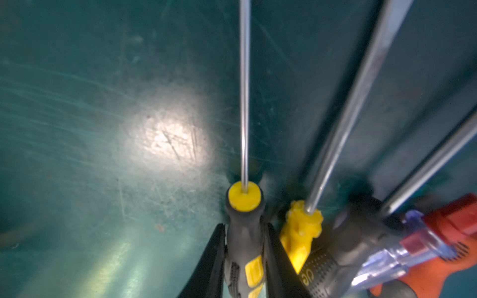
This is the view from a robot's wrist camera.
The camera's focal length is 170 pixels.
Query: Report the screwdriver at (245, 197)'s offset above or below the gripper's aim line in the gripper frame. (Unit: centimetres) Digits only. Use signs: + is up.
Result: 4
